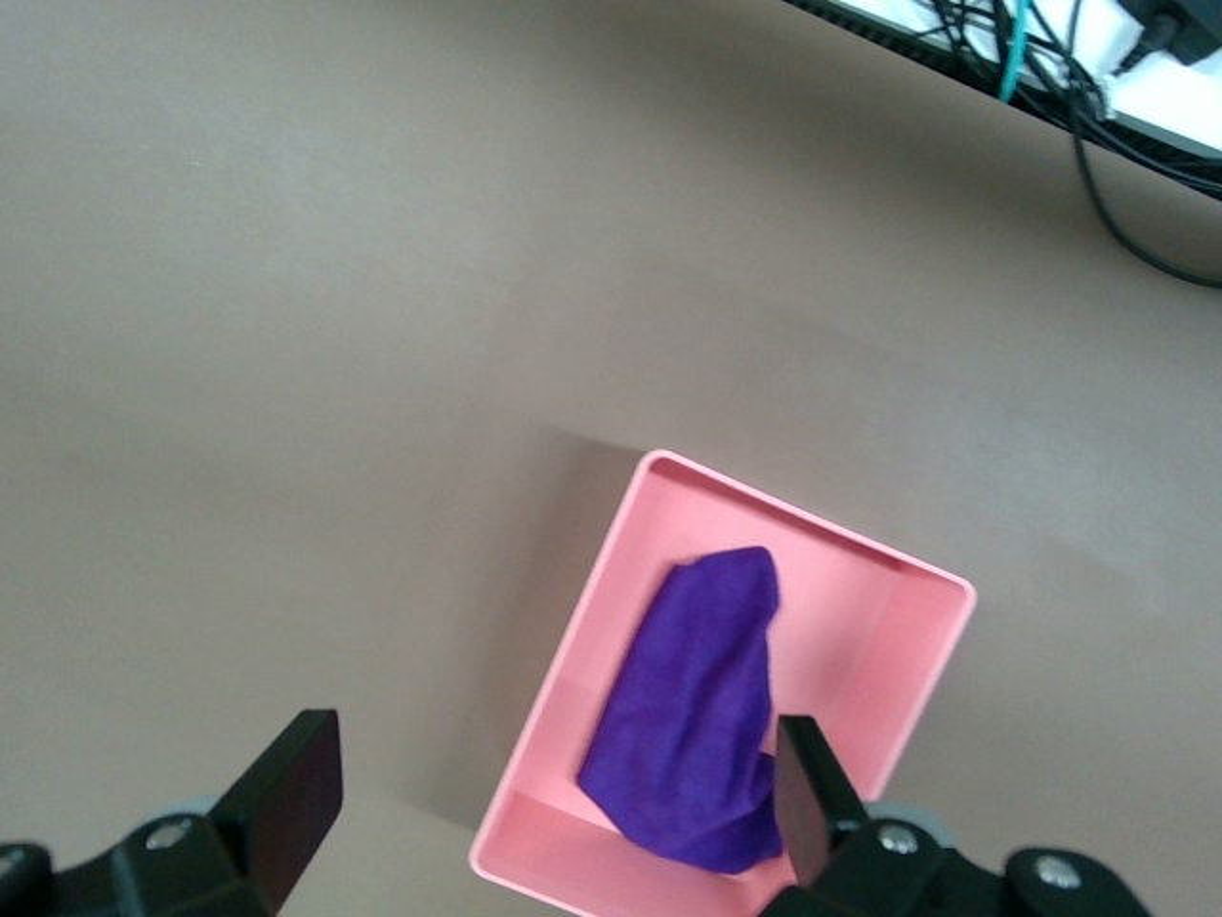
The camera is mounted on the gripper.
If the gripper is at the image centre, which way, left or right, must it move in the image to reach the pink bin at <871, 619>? right
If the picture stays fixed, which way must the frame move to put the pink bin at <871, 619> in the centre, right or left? right
